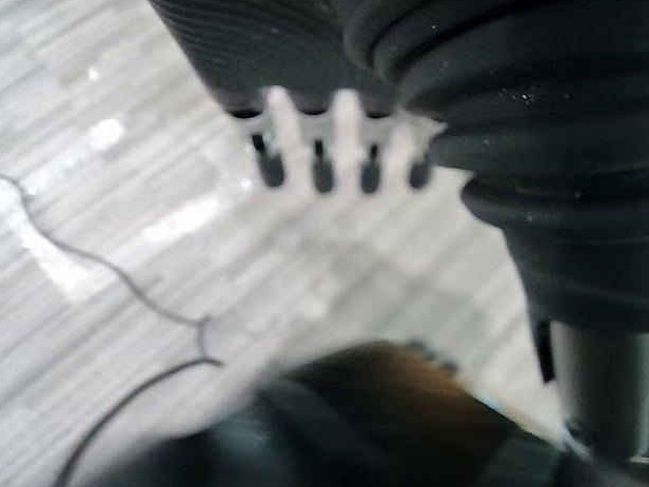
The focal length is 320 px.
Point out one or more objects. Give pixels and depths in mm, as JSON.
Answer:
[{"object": "floor", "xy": [112, 202], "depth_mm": 632}]

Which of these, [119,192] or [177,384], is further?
[119,192]

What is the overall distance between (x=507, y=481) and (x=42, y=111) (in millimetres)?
959

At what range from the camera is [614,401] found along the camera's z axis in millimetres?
65

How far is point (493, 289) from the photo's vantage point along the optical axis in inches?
22.76

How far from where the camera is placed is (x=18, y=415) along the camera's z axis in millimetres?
524

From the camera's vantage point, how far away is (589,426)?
0.241 ft

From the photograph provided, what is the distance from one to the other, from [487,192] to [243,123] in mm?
95

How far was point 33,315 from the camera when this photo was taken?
568 millimetres

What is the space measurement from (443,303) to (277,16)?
0.575 m

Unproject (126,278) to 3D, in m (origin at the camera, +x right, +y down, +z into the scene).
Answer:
(-0.359, 0.065, 0.587)

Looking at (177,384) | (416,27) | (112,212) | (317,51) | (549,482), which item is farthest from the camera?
(112,212)

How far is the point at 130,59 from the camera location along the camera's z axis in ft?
2.429

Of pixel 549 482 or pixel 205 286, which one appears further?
pixel 205 286

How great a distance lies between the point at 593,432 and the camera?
74 millimetres

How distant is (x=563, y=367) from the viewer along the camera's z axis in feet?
0.231

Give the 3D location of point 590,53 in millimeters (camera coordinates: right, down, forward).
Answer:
(33, -24, 40)

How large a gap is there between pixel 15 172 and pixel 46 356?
0.379 m
